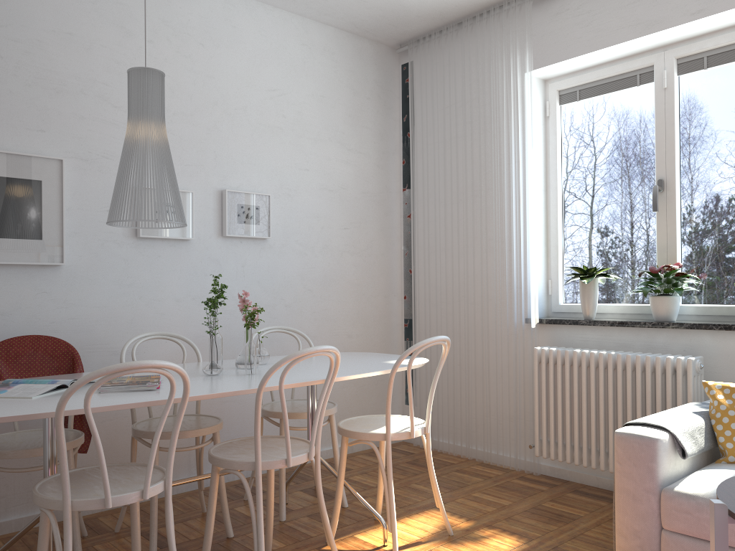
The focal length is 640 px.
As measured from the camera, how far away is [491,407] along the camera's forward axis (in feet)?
13.2

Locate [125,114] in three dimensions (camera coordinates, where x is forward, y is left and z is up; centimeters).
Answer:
(337, 128, 91)

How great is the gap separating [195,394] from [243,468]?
0.33 m

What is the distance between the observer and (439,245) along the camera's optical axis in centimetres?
433

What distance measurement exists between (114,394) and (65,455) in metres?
0.36

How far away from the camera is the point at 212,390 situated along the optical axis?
2198 millimetres

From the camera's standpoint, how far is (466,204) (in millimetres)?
4149

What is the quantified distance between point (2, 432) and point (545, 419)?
2.77m

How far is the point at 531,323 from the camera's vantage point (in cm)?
380

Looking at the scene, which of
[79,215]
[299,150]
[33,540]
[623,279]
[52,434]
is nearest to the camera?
[52,434]

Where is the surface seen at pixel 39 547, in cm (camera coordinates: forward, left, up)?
(201, 103, -82)

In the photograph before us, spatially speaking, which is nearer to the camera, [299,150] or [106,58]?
[106,58]

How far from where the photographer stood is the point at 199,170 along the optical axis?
144 inches

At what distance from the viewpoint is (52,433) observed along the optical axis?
2.22 m

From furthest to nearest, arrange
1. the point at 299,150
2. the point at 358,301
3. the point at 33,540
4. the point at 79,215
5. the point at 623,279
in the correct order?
the point at 358,301 → the point at 299,150 → the point at 623,279 → the point at 79,215 → the point at 33,540

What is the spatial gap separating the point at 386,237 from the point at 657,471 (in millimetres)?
2761

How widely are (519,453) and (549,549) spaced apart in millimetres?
1163

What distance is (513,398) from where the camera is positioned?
390cm

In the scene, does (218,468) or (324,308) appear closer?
(218,468)

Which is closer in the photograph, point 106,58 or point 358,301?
point 106,58

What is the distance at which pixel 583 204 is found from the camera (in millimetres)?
3910

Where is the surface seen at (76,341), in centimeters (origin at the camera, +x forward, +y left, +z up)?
(319, 146, -28)

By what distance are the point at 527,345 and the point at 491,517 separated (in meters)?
1.12
